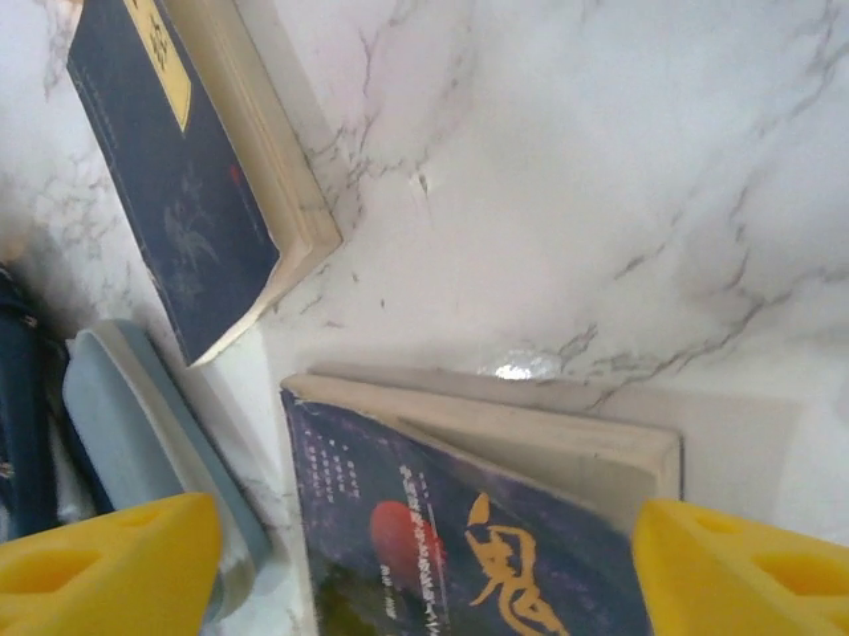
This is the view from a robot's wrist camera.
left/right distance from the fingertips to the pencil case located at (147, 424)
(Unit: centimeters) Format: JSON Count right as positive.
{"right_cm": -14.3}
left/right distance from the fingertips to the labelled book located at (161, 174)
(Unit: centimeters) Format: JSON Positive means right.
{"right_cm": -12.4}
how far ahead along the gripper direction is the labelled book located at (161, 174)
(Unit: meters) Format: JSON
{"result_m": 0.175}
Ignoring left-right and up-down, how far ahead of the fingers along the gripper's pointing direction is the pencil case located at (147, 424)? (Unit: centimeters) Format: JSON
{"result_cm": 14.7}
